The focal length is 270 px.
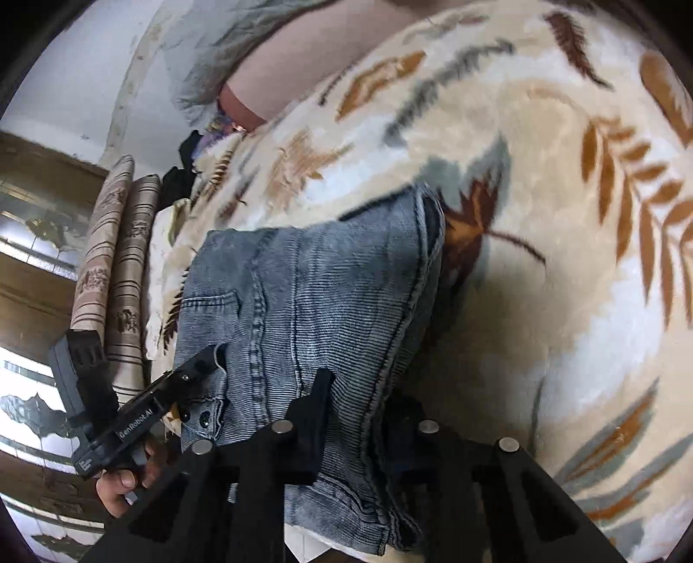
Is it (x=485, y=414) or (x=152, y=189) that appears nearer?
(x=485, y=414)

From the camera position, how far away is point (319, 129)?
293mm

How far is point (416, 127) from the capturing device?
0.608 ft

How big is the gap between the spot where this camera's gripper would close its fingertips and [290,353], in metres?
0.035

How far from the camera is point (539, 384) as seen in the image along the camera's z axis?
9.4 centimetres

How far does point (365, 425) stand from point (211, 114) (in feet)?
2.601

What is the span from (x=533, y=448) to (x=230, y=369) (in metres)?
0.183

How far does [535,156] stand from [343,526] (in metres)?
0.216

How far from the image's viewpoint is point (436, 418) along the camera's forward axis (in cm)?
12.2

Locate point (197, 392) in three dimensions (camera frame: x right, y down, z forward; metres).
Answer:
(-0.119, 0.068, 0.174)

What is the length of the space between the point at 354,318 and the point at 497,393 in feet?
0.251

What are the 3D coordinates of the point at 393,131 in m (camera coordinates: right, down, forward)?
(0.038, -0.157, 0.202)

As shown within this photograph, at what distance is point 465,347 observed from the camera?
0.404 feet

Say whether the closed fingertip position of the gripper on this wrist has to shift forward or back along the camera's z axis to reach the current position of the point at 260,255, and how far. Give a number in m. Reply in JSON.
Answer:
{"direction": "forward", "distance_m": 0.046}

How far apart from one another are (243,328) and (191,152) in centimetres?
92.1

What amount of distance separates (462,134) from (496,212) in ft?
0.252

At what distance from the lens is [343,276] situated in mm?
130

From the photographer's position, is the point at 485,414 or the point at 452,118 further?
the point at 452,118

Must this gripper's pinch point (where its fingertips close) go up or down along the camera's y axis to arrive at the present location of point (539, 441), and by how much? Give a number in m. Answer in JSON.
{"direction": "down", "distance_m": 0.024}

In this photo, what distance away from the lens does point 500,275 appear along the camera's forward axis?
0.395 feet

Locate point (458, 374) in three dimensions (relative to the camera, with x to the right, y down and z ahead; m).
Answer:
(0.053, 0.034, 0.121)

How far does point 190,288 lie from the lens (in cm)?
20.6

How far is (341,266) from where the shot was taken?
133 millimetres

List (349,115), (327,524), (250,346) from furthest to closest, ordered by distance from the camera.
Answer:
(349,115)
(250,346)
(327,524)

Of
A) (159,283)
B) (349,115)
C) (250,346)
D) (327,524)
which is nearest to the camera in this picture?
(327,524)

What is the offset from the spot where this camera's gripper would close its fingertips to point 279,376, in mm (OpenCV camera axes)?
(-40, 2, 9)

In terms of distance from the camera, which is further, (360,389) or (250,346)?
(250,346)
